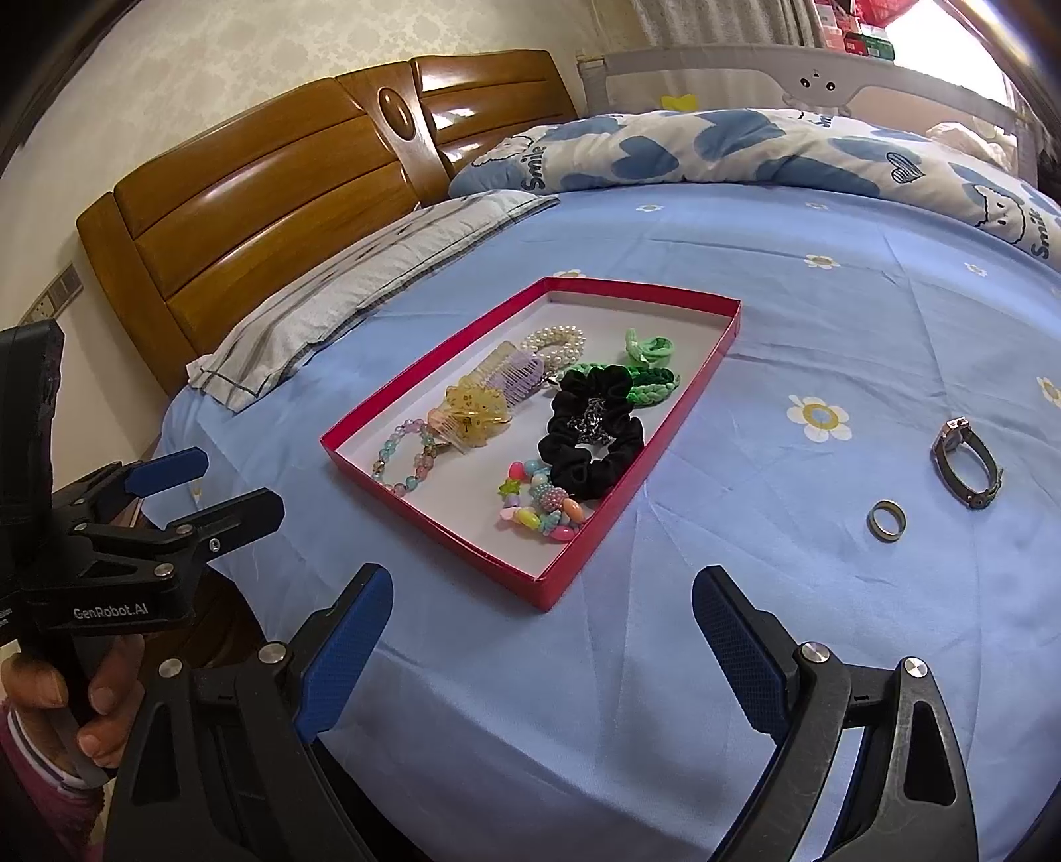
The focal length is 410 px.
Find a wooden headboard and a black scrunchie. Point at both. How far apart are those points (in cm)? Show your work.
Wooden headboard: pixel (245, 235), depth ≈ 63.8 cm
Black scrunchie: pixel (583, 477), depth ≈ 20.7 cm
Difference across the image ≈ 85.2 cm
Depth difference = 63.8 - 20.7 = 43.1 cm
Distance = √(difference across the image² + depth difference²) = √(85.2² + 43.1²) = 95.5 cm
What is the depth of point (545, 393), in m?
0.298
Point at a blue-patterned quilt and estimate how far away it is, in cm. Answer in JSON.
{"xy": [782, 148], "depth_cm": 55.1}
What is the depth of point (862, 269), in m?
0.336
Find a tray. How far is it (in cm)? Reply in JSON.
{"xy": [455, 507], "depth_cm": 23.5}
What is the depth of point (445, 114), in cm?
91.2
